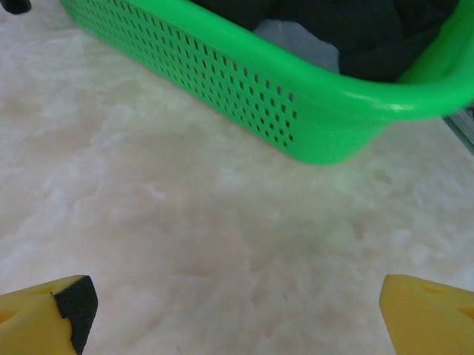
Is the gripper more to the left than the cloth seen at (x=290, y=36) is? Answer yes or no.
yes
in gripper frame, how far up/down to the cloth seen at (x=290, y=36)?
7.5 centimetres up
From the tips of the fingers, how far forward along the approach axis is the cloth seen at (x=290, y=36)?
approximately 12.8 centimetres
